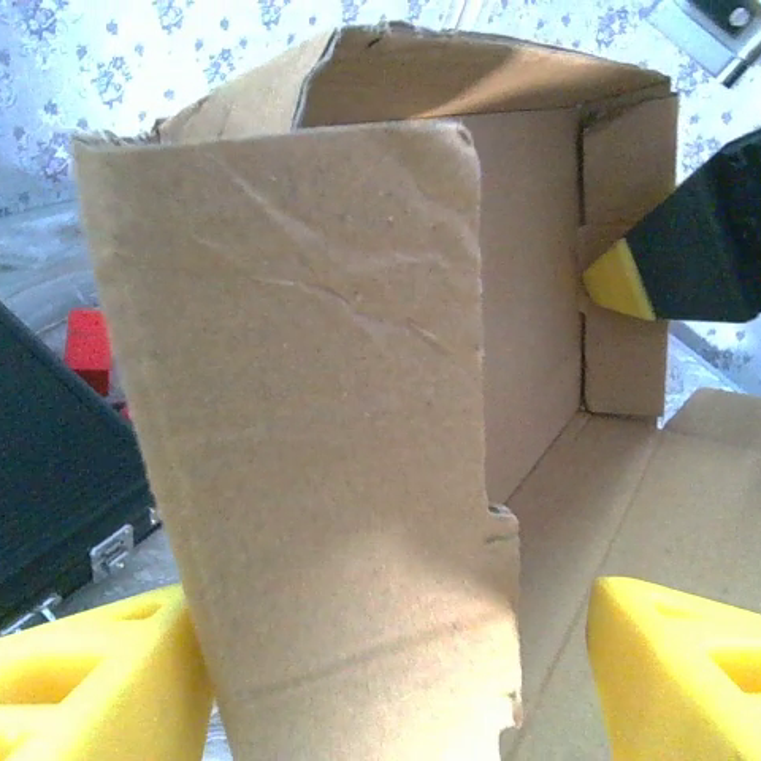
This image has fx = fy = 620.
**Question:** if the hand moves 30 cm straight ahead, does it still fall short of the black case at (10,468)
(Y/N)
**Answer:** N.

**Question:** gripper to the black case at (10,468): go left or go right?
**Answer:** Left.

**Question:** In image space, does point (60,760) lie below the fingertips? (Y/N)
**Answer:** Y.

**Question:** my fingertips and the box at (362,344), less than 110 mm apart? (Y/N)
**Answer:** Y.

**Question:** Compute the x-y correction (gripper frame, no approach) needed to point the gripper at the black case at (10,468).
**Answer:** Left 21.2 cm, down 11.5 cm.

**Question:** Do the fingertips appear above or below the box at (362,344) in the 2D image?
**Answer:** Below.

